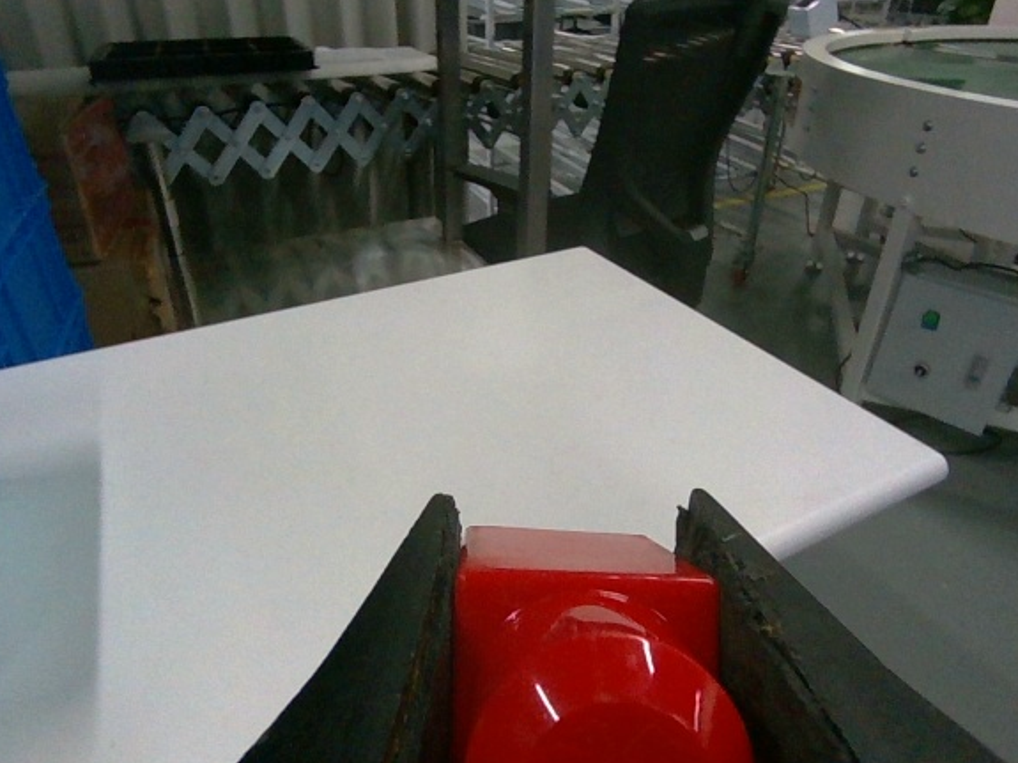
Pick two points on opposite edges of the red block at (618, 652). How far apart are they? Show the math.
True size: about 3.2 cm
Opposite edges: (455, 652), (719, 652)
Apparent size = 719 - 455 = 264 px
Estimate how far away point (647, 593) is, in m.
0.09
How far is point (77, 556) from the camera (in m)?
0.46
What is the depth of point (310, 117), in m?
1.63
